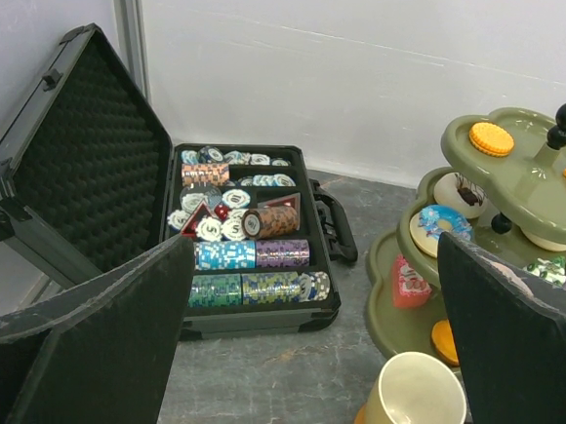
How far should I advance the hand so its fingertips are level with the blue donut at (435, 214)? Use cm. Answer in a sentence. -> To be level with the blue donut at (435, 214), the gripper must still advance 19.9 centimetres.
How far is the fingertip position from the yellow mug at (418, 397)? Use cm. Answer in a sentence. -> From the fingertips, the distance to the yellow mug at (418, 397) comes to 32.4 centimetres.
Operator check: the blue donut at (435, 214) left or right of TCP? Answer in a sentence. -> Relative to the end effector, the blue donut at (435, 214) falls on the right.
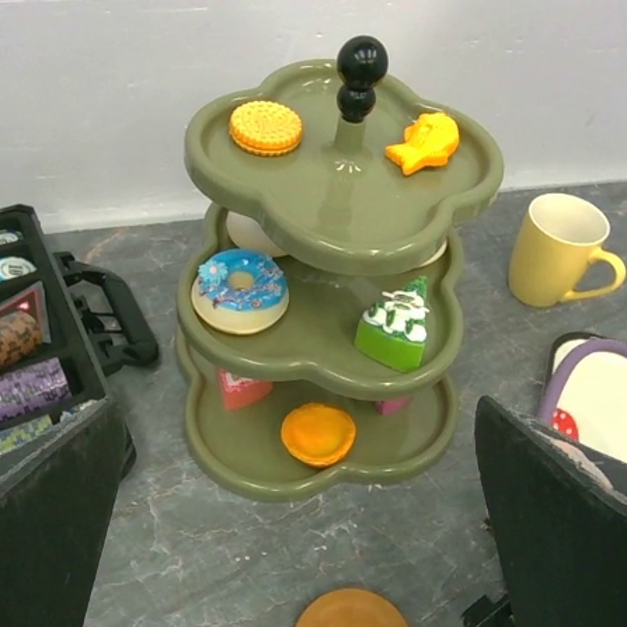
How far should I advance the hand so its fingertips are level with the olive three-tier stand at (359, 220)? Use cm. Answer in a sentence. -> To be level with the olive three-tier stand at (359, 220), the gripper must still advance 19.8 centimetres.
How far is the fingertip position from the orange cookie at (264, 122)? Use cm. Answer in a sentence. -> From the fingertips, the distance to the orange cookie at (264, 122) comes to 29.1 centimetres.
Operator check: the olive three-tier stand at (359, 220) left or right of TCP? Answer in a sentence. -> Relative to the end effector, the olive three-tier stand at (359, 220) falls on the right.
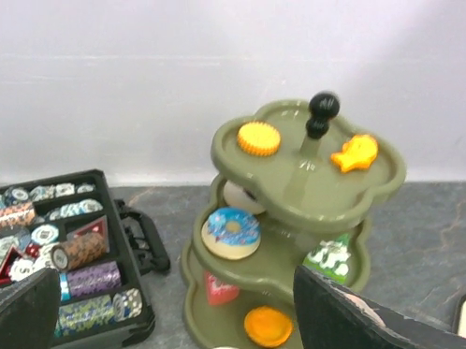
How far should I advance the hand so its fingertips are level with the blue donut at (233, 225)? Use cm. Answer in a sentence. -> To be level with the blue donut at (233, 225), the gripper must still advance 22.8 centimetres.
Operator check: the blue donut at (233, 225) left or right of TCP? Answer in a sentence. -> Relative to the end effector, the blue donut at (233, 225) falls on the right.
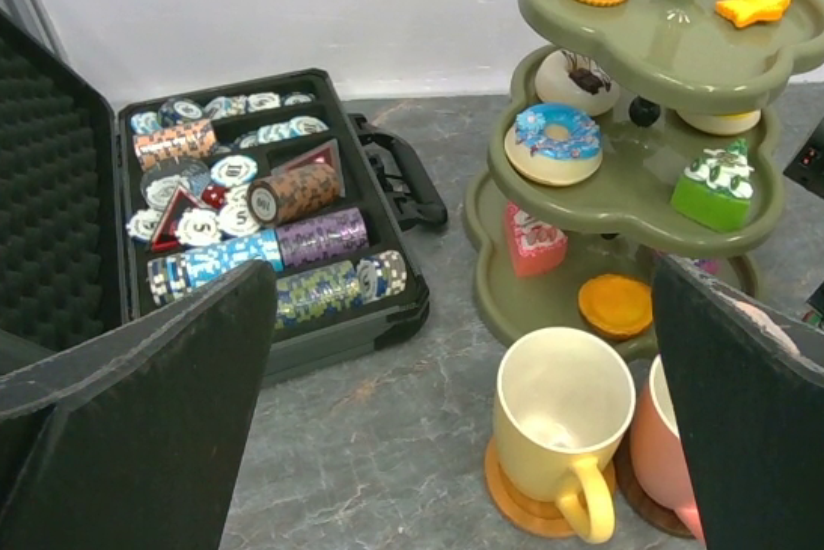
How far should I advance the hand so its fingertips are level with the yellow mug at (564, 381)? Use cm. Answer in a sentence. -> To be level with the yellow mug at (564, 381), the gripper must still advance 9.3 centimetres.
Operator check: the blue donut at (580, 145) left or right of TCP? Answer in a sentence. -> Relative to the end effector, the blue donut at (580, 145) falls on the right.
